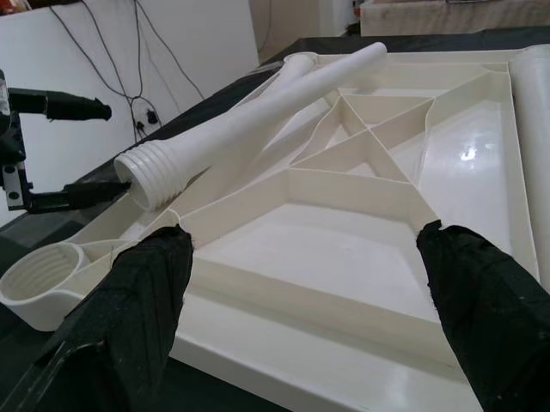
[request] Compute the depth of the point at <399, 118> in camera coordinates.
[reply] 29.4 cm, roughly.
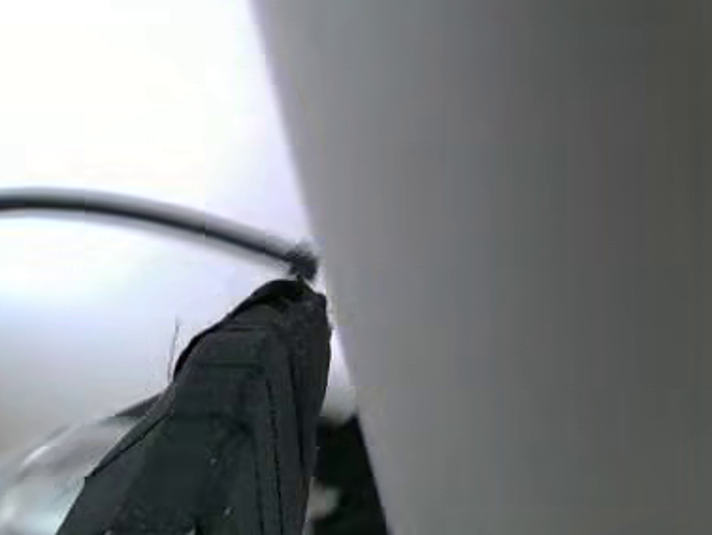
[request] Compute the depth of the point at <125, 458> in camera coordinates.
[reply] 7.1 cm, roughly.
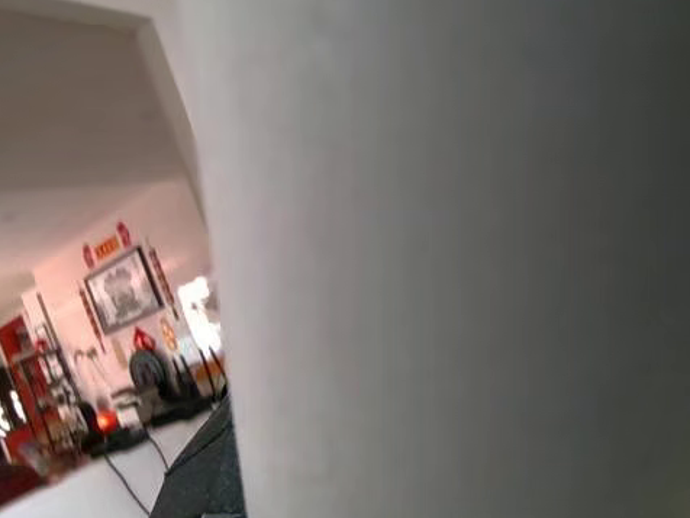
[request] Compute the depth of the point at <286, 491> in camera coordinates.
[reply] 6.2 cm, roughly.
